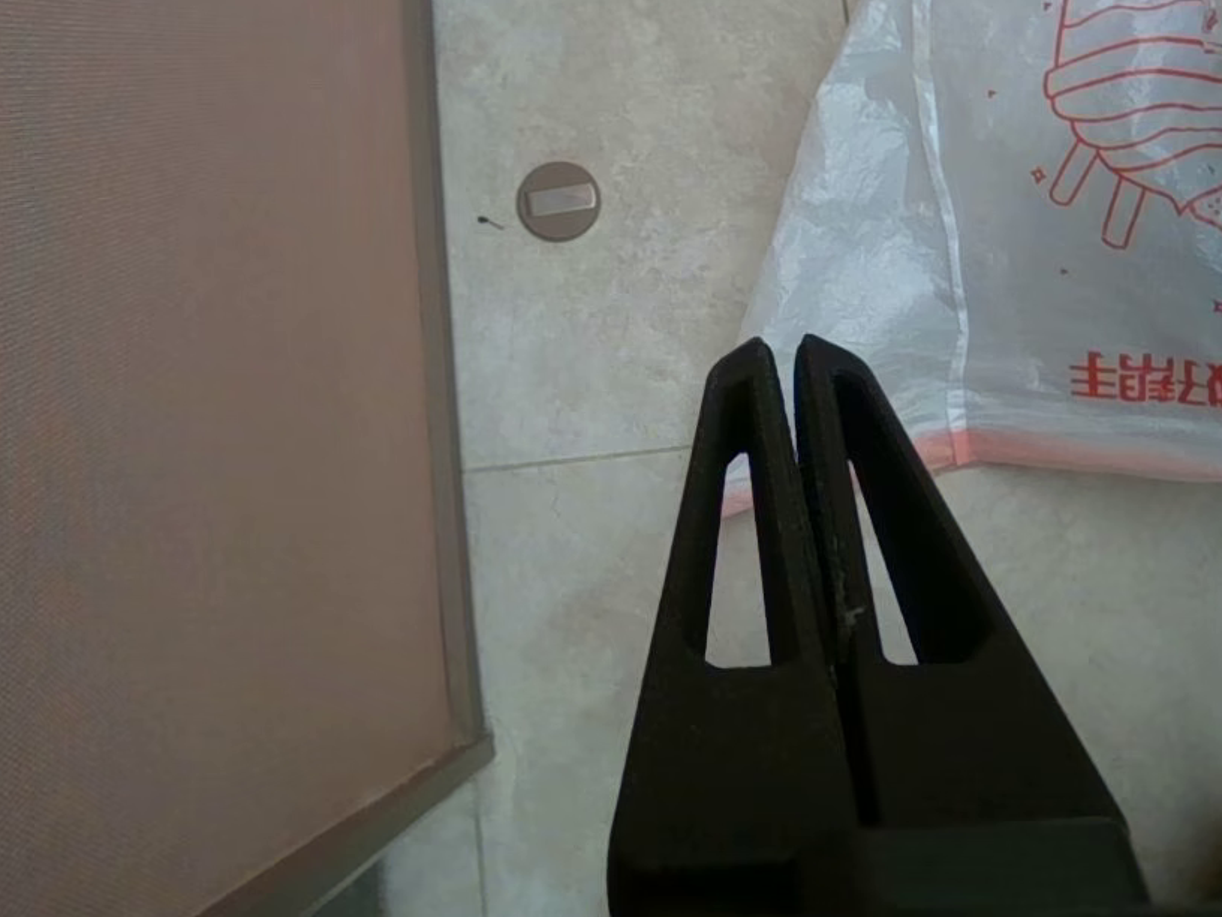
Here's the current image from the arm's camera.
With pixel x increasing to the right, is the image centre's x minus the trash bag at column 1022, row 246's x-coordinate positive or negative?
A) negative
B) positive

A

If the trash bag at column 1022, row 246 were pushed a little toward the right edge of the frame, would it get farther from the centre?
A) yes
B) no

A

